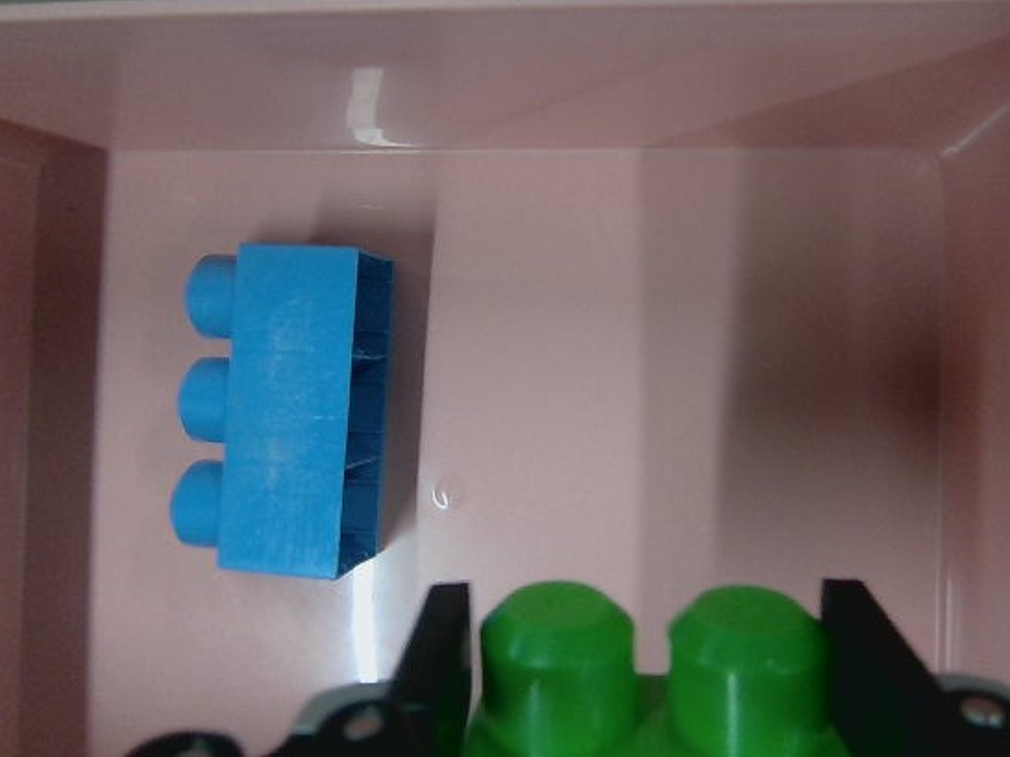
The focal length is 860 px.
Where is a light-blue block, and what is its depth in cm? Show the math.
Pixel: (291, 406)
Edges: (272, 573), (290, 246)
Span in the image = √((290 - 272)² + (573 - 246)²) = 327 px
Physical span ≈ 9.4 cm
Depth = focal length × physical span / span in the image = 860 × 9.4 / 327 = 24.7 cm
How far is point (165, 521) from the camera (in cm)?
28.7
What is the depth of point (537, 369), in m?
0.274
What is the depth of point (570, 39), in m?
0.189
